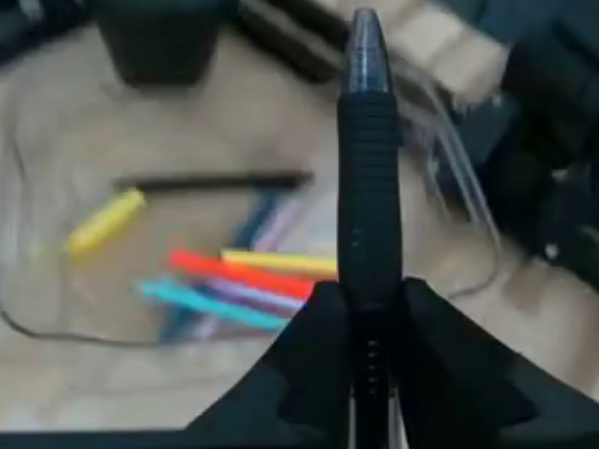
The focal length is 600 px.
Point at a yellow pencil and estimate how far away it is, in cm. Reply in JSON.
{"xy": [110, 218], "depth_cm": 40.7}
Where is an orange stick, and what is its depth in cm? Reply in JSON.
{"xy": [201, 265], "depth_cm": 39.4}
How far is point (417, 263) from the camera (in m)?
0.442
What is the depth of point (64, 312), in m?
0.373
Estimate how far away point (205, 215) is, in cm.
43.2
